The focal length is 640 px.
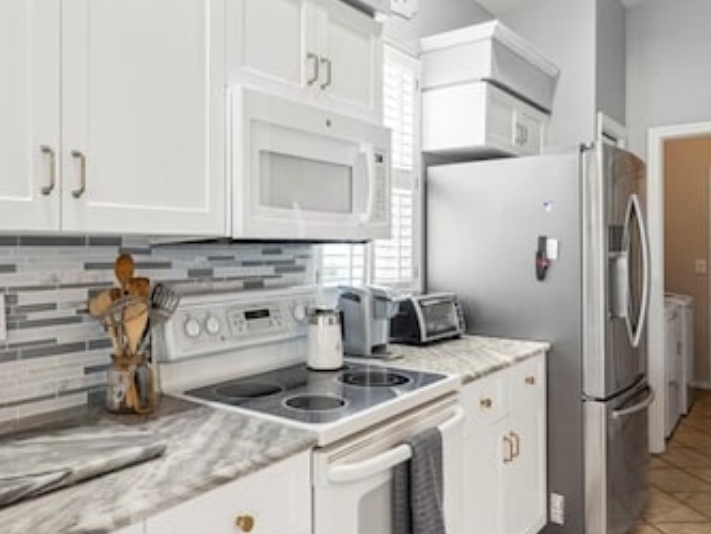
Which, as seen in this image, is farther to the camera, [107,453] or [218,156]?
[218,156]

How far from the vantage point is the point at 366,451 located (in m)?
1.57

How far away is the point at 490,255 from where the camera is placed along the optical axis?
2.98 meters

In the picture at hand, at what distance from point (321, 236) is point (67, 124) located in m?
0.86

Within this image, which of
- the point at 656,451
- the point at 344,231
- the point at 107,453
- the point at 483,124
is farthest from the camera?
the point at 656,451

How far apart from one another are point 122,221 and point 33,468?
0.51 meters

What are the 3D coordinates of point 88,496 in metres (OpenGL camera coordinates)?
(-0.45, -0.38, -1.04)

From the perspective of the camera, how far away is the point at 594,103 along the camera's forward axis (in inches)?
148

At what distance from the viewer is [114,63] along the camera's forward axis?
4.25ft

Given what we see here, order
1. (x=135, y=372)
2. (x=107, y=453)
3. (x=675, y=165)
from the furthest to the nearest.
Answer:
(x=675, y=165) → (x=135, y=372) → (x=107, y=453)

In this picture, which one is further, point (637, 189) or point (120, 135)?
point (637, 189)

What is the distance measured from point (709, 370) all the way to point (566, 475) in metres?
3.90

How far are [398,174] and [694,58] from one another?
2428 millimetres

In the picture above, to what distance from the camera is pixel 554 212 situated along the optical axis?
279cm

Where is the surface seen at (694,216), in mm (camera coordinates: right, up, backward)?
(2993, 459, -6126)

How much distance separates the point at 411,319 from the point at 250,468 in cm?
153

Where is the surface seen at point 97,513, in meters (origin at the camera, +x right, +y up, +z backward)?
(-0.41, -0.38, -0.98)

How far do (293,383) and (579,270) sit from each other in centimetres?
139

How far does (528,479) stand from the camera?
8.88 feet

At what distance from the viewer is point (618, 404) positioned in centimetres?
289

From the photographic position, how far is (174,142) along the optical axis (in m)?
1.44

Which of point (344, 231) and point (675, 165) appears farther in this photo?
point (675, 165)

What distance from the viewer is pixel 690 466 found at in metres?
4.07
